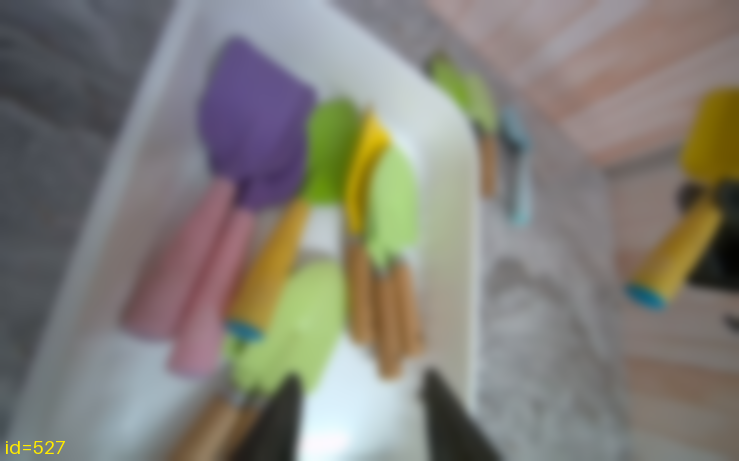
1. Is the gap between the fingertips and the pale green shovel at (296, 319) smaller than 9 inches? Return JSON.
{"result": true}
